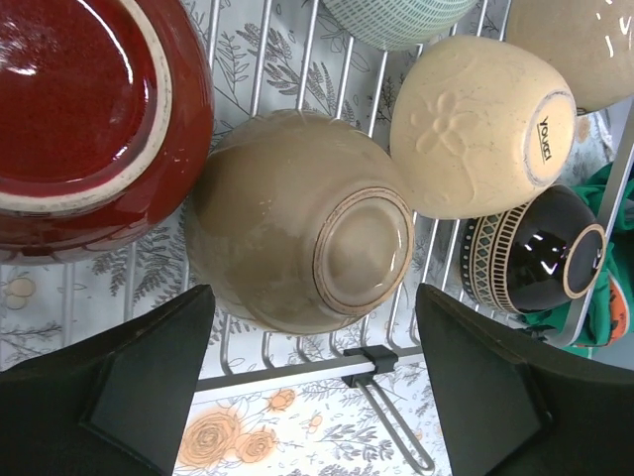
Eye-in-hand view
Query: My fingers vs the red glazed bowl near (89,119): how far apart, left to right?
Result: Left 5.3cm.
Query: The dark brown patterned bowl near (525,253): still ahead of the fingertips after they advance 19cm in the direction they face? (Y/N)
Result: N.
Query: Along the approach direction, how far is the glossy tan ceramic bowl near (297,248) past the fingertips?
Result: Approx. 0.6cm.
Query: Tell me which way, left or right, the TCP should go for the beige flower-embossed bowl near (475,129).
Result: Right.
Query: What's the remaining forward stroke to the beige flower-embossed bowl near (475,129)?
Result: Approx. 8.9cm.
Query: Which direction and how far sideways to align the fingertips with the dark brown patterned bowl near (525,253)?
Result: Right 13.9cm.
